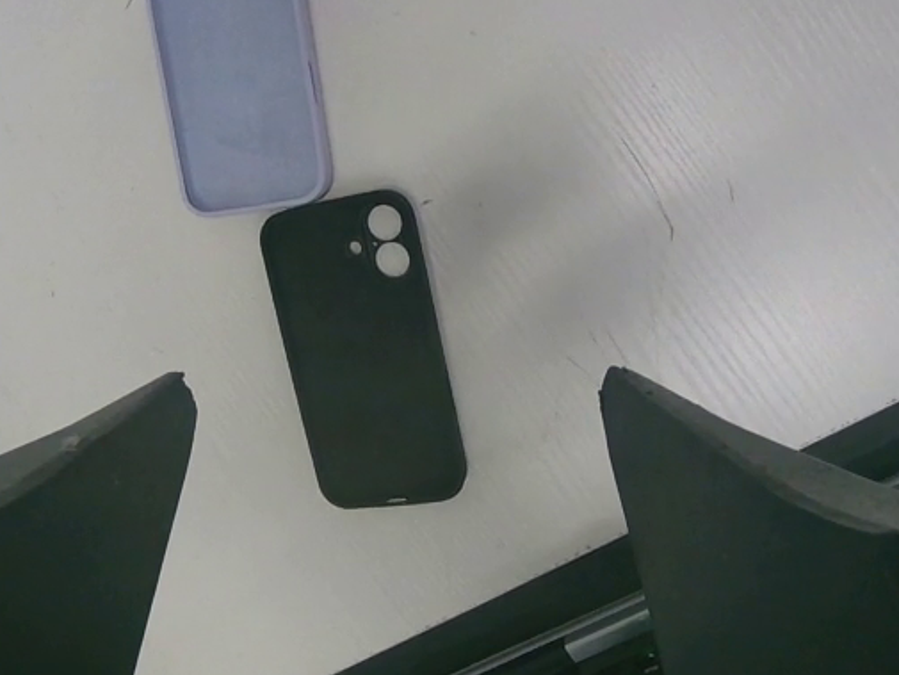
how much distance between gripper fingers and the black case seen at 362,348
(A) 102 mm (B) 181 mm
B

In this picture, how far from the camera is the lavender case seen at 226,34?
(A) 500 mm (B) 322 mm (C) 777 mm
B

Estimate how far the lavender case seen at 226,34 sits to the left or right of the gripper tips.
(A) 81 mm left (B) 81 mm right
A

